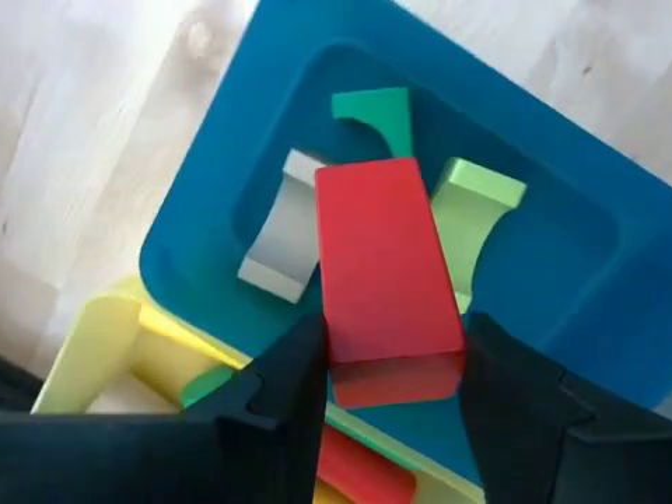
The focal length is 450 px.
[INFO] gripper opening for the red block at pixel x=389, y=303 (centimetres): 2.9
[INFO] range to the red block at pixel x=389, y=303 (centimetres): 10.2
[INFO] the red block at pixel x=389, y=303 tip-to-tip length (centimetres): 6.4
